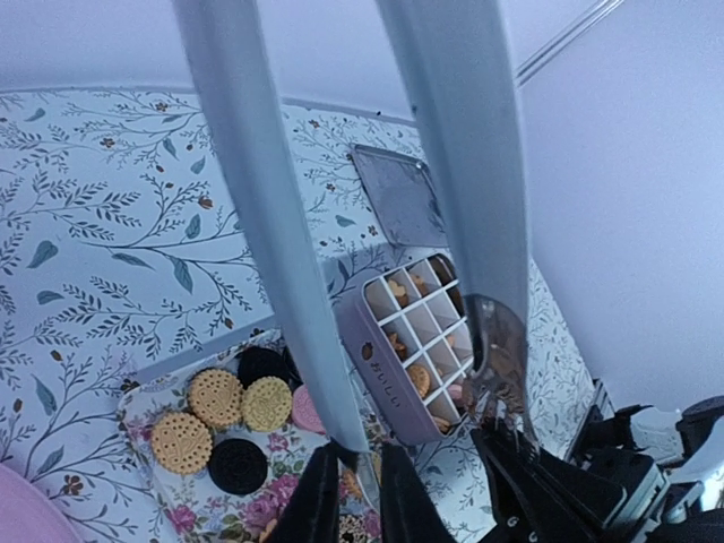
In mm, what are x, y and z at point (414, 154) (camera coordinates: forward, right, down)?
(709, 107, -213)

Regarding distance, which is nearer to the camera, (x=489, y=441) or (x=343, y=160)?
(x=489, y=441)

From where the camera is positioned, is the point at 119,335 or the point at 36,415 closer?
the point at 36,415

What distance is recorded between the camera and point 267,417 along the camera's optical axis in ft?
0.960

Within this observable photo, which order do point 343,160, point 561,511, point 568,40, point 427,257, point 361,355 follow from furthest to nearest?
point 568,40 > point 343,160 > point 427,257 > point 361,355 > point 561,511

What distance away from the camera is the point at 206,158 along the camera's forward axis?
1.316 feet

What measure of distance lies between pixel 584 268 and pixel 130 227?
880mm

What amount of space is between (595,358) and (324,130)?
79.2 centimetres

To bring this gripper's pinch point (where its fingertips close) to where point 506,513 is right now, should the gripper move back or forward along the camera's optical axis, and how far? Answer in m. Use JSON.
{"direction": "forward", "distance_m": 0.067}

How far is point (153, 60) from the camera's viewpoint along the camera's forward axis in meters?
0.376

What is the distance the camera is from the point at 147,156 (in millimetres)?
353

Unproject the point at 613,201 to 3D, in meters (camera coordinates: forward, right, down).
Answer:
(0.723, 0.568, -0.144)

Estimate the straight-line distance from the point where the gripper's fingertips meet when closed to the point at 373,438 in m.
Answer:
0.289

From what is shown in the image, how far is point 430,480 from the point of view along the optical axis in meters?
0.377

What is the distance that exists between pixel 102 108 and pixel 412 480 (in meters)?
0.454

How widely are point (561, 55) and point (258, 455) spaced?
974mm

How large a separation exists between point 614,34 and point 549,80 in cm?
20.6

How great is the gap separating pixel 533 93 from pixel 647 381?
0.743 meters

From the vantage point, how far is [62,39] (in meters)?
0.276

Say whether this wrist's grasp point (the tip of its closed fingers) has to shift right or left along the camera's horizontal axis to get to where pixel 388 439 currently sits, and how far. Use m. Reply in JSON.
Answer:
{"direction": "right", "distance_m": 0.030}

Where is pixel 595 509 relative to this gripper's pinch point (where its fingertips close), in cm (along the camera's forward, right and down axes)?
(3.0, 10.3, 5.4)

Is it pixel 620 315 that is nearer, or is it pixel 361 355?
pixel 361 355

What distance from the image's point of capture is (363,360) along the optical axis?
0.385m

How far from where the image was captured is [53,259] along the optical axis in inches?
9.88

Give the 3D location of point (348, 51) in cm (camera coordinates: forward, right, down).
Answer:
(53.0, -1.4, -33.0)

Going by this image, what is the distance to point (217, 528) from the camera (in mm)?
233

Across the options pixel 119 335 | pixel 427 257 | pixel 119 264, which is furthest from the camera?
pixel 427 257
